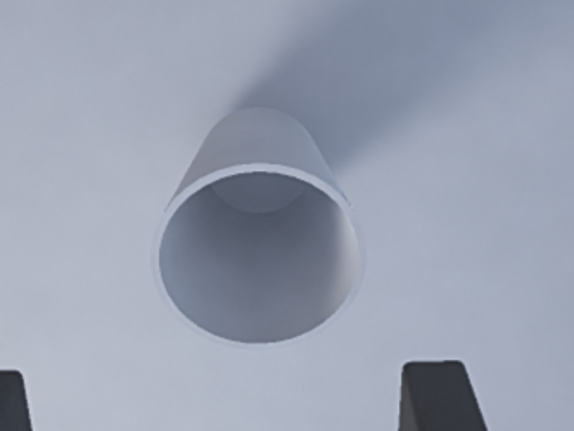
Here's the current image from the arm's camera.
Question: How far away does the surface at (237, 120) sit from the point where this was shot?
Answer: Roughly 33.1 cm from the viewpoint.

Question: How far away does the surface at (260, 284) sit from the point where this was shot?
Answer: Roughly 32.8 cm from the viewpoint.

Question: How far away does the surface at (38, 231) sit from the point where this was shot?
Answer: Roughly 37.5 cm from the viewpoint.

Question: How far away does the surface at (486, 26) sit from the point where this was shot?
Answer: Roughly 33.5 cm from the viewpoint.

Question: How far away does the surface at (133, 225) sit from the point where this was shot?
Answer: Roughly 37.5 cm from the viewpoint.

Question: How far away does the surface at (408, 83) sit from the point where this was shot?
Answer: Roughly 34.6 cm from the viewpoint.

